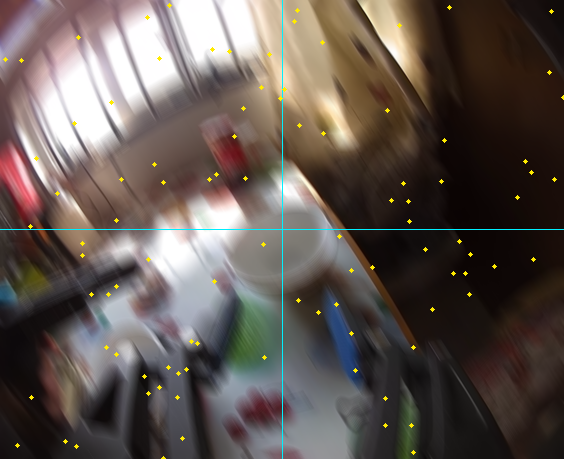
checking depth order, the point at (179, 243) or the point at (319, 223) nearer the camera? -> point at (319, 223)
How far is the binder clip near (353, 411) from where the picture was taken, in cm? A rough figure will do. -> 14
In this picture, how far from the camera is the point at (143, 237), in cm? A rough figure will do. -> 42
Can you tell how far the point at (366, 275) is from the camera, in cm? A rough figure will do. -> 23
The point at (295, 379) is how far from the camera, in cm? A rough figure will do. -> 17
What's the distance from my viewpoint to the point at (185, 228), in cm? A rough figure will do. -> 39
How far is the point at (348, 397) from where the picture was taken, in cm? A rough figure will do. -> 15
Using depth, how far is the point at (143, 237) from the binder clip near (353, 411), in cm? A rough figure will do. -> 50
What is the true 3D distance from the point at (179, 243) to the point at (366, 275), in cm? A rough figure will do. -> 31
